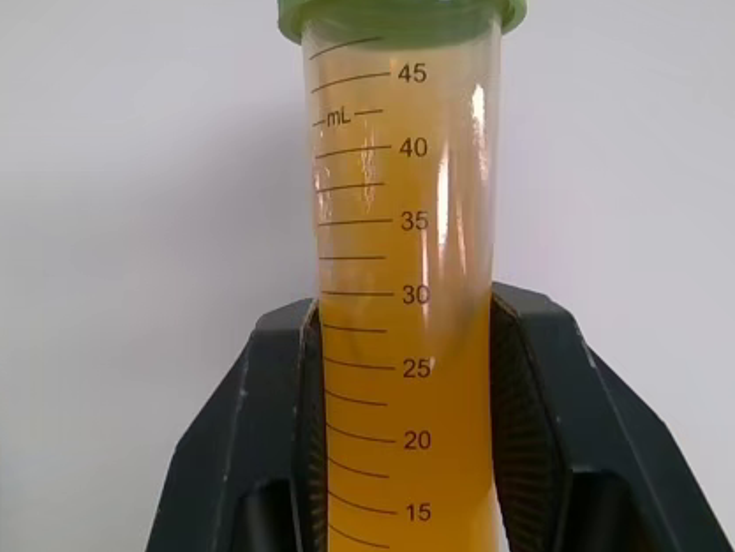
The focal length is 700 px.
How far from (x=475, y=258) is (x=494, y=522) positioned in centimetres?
3.7

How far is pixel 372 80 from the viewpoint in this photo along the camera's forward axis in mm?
88

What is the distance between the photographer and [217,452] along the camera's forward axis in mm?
68

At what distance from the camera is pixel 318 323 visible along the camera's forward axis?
98 mm

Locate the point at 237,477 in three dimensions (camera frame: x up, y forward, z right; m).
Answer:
(-0.019, 0.065, -0.012)

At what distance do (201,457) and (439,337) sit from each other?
3.6cm

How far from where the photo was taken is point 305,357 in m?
0.084

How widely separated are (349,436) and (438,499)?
0.56 inches

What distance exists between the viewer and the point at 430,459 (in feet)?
0.298

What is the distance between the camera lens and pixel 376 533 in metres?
0.093

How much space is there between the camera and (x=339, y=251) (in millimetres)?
93

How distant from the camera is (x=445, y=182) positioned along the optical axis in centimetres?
9.0

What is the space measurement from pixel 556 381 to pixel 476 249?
24 millimetres

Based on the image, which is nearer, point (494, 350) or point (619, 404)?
point (619, 404)

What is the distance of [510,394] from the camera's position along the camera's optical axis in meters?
0.086

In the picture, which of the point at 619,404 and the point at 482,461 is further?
the point at 482,461

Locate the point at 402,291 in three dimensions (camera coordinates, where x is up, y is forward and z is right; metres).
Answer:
(-0.002, 0.090, 0.005)

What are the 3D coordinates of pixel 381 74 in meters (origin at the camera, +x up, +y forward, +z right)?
(0.025, 0.088, 0.002)

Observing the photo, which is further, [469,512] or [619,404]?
[469,512]

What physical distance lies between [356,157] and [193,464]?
0.144ft

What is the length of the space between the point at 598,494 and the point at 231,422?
37mm
